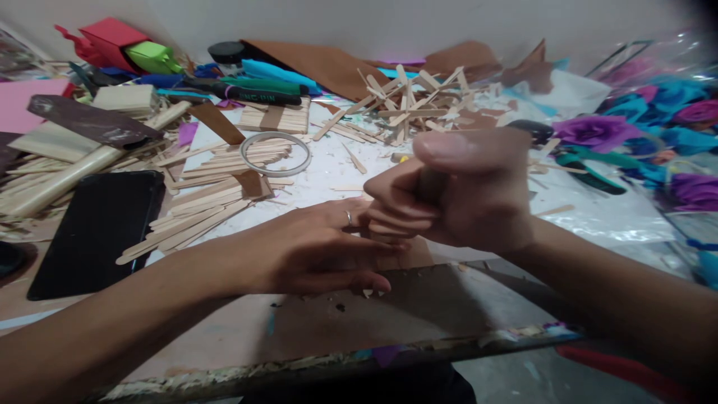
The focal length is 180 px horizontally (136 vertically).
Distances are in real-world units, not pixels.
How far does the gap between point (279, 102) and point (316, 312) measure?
34.6 cm

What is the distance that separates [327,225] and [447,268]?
143 mm

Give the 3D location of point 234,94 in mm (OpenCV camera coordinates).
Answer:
(-165, -207, 252)

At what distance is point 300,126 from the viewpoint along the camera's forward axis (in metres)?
0.254

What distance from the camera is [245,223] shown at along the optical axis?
7.63 inches

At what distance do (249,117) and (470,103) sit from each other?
345 millimetres

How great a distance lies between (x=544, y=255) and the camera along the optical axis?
0.104 m

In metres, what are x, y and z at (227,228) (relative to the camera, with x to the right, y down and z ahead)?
(-0.133, 0.033, 0.191)

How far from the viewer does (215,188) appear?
201 mm

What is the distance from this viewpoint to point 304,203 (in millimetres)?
211

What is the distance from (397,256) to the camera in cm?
17.1

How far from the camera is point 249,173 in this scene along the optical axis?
0.194 metres

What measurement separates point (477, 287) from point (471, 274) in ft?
0.050

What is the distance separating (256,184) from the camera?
197 millimetres

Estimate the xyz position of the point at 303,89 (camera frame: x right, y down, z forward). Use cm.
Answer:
(-7.3, -23.3, 27.1)

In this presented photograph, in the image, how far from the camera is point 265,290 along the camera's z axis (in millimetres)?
125

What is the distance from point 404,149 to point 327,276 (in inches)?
9.67
